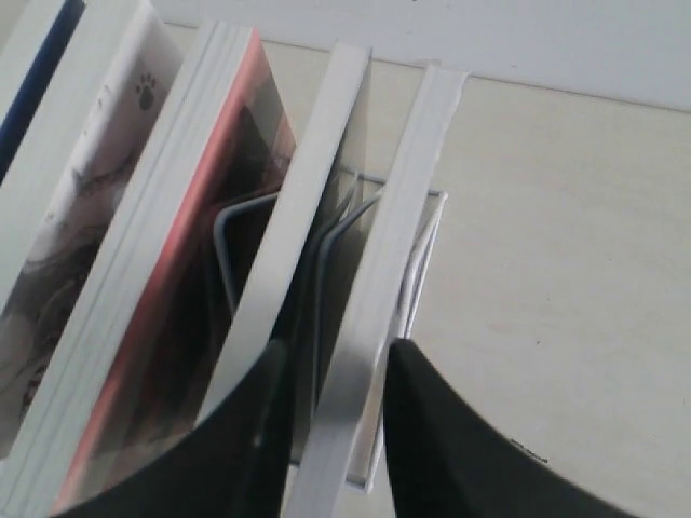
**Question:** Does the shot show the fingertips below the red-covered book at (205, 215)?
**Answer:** Yep

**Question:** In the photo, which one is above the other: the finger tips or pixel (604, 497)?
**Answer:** The finger tips

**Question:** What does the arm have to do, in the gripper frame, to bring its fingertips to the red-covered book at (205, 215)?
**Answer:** 4.2 centimeters left, 2.1 centimeters up and 5.6 centimeters forward

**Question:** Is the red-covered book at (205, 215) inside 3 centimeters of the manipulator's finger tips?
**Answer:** Nope

